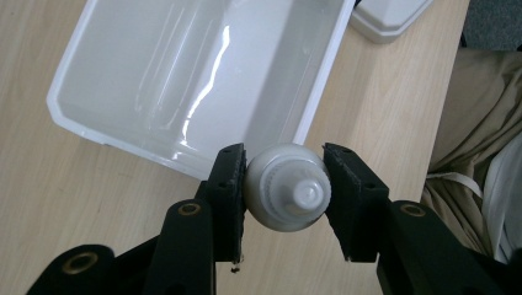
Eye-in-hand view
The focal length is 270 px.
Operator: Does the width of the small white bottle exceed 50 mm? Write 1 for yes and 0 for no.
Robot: 0
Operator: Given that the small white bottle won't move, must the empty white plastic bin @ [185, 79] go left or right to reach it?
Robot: right
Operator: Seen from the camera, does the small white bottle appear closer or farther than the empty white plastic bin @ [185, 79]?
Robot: closer
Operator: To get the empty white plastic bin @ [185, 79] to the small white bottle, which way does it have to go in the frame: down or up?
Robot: down
